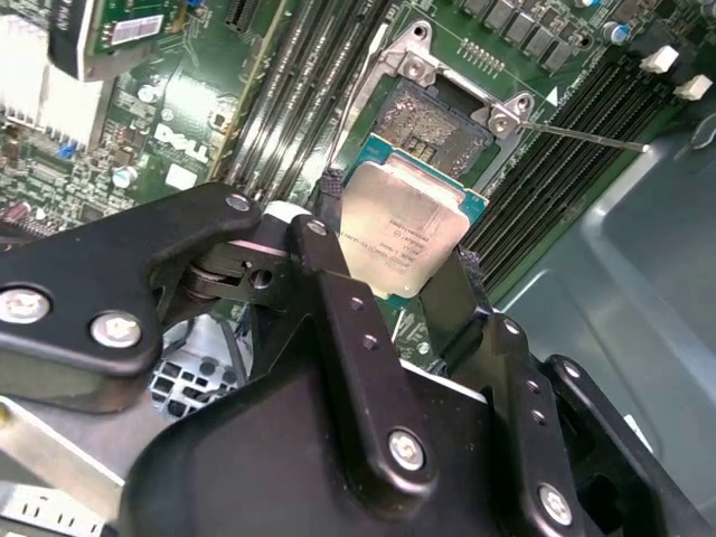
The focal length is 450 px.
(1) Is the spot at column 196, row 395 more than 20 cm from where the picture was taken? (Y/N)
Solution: Y.
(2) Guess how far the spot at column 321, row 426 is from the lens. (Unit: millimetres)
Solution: Approximately 67 mm.
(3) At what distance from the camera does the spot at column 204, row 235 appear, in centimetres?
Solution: 9.0 cm.
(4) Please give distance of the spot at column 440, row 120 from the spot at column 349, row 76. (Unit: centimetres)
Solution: They're about 4.5 cm apart.
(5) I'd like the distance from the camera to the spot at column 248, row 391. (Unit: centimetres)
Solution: Somewhere near 6.7 cm.
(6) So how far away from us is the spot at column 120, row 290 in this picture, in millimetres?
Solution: 67 mm from the camera.
